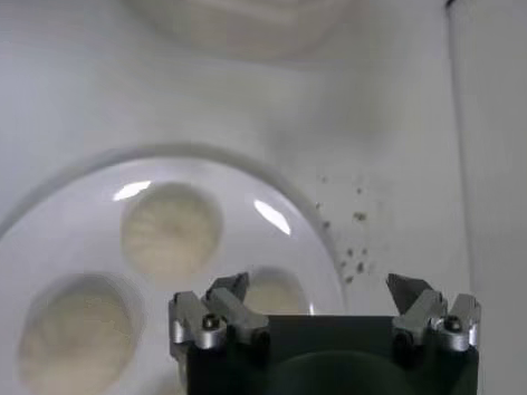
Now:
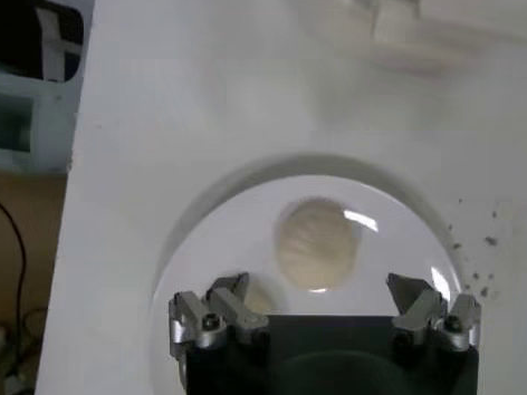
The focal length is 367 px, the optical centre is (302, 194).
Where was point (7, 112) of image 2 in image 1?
out of view
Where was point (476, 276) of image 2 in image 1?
[350, 252]
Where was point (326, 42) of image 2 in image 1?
[174, 33]
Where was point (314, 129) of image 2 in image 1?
[166, 116]
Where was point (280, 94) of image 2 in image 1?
[127, 82]
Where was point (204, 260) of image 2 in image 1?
[35, 260]
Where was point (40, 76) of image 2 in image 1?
out of view
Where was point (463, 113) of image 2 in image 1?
[317, 98]
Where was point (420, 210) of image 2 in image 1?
[285, 191]
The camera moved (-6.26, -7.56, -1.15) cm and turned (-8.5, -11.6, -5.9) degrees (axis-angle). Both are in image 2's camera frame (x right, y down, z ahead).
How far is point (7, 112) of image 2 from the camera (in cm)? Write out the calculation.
Match in image 1: out of view, so can't triangulate
Estimated depth ≈ 82.2 cm
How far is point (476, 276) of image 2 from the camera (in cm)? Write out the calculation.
Match in image 1: (350, 252)
Lens distortion: small
Corrected for the turn = (350, 252) rotated by (8.5, 11.6, 5.9) degrees = (424, 207)
Disparity in y = 207 - 276 = -69 px
Pixels from centre = 207 - 194 = 13 px
Depth = (focal length · move down - pixels from centre · move ahead) / disparity = (367 · (-7.56) - 13 · (-1.15)) / (-69) = (-2774.52 - (-14.95)) / (-69) = -2759.57 / (-69) = 40.0 cm
